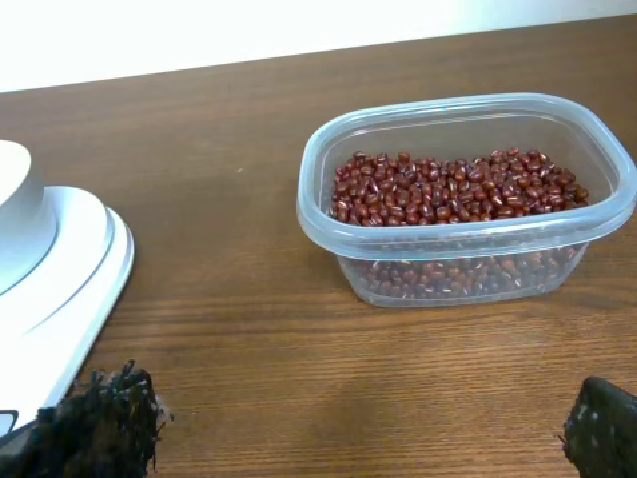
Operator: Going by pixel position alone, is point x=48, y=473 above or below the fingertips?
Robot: Below.
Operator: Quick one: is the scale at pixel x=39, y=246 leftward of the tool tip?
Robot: Yes.
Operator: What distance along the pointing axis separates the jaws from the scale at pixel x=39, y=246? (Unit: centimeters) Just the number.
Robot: 14.8
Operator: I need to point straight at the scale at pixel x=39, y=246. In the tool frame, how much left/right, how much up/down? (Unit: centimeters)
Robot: 18.9 to the left and 3.6 down
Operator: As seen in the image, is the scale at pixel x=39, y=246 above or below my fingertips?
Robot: Above.
